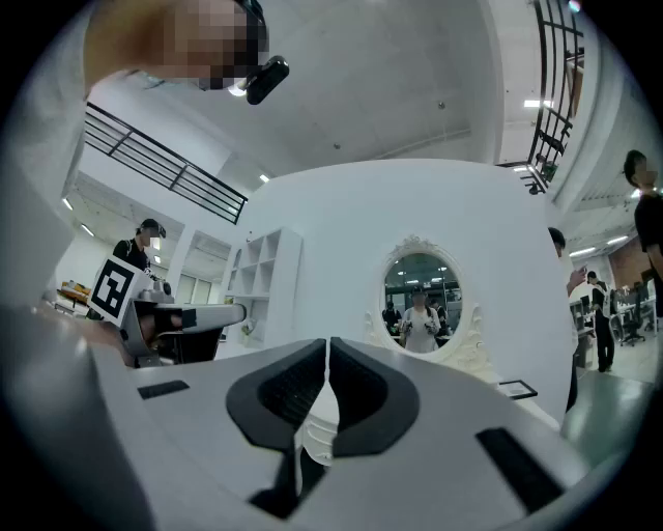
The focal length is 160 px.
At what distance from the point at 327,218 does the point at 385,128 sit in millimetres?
3851

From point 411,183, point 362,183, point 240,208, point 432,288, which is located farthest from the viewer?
point 240,208

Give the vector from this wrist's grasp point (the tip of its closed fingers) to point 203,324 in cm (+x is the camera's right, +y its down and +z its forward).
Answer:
(-13.3, 1.4, 2.9)

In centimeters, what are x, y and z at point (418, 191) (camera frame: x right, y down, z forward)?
(59.8, -50.1, 96.5)

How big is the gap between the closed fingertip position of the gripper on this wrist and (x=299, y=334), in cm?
119.3

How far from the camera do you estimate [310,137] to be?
3646 millimetres

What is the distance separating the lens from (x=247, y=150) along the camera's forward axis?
382.5 cm

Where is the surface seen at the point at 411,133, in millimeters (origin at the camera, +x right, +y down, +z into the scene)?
(2089, -3422, 3175)

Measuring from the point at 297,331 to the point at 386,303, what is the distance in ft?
2.404

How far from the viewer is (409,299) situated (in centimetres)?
82.5

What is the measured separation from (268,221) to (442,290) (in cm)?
212.8

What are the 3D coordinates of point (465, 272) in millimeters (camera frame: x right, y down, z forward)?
(678, 49, 658)

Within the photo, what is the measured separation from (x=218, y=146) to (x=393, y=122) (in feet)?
15.444

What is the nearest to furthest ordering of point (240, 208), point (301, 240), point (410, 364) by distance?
point (410, 364) < point (301, 240) < point (240, 208)

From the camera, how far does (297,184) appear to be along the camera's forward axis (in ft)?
6.581

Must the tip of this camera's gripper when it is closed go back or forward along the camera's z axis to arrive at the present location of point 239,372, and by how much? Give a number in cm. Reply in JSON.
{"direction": "back", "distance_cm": 5.0}

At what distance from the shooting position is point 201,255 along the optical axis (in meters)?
3.449

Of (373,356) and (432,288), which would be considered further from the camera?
(432,288)

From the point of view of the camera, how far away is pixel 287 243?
1.354 meters

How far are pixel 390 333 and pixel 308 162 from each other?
513.2cm

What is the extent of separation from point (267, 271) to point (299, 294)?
1.243 ft

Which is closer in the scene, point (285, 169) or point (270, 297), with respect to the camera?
point (270, 297)

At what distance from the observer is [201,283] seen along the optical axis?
565.9 centimetres

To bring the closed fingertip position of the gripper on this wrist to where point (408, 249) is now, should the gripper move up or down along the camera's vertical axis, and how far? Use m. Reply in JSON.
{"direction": "up", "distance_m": 0.131}

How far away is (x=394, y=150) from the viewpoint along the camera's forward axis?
12.312ft

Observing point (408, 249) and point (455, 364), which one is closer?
point (455, 364)

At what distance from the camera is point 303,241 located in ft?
4.897
